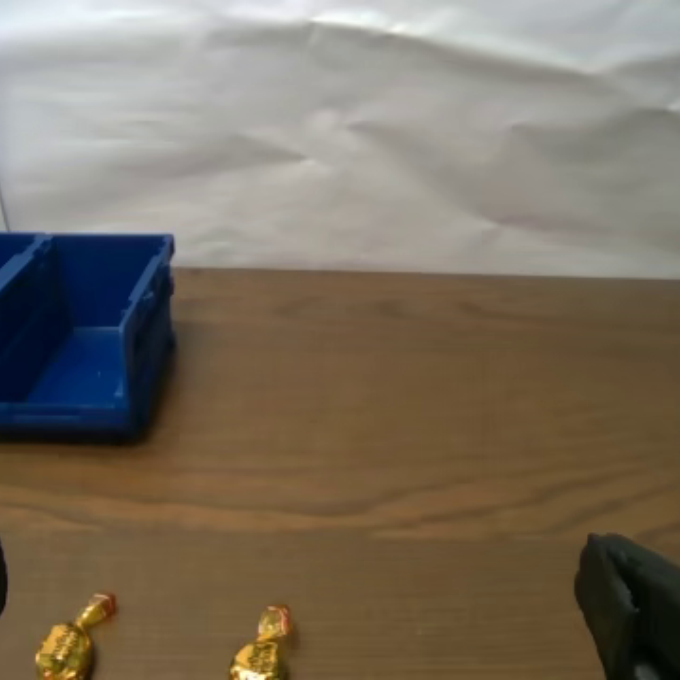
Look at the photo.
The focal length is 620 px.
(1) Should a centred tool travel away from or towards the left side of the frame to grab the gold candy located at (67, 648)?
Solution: towards
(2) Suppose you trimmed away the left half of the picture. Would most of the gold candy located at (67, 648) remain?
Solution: no
